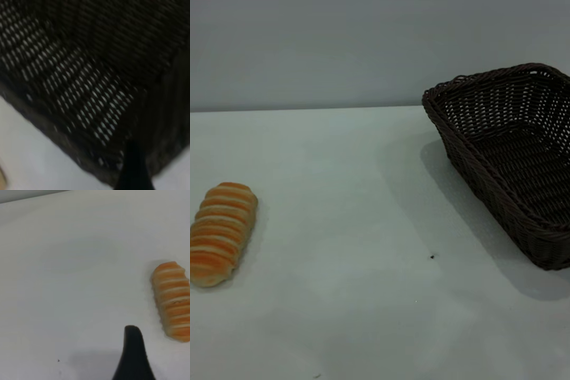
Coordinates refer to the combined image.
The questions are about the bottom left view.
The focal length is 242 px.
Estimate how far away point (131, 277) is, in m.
0.489
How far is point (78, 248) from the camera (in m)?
0.517
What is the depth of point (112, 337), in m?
0.452
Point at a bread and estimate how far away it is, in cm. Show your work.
Position in the image: (176, 301)
Endpoints: (164, 263), (187, 341)
Size in pixels = √((187 - 164)² + (341 - 263)²) = 81 px
Actual size ≈ 14.6 cm
Depth = focal length × actual size / size in pixels = 242 × 14.6 / 81 = 43.6 cm
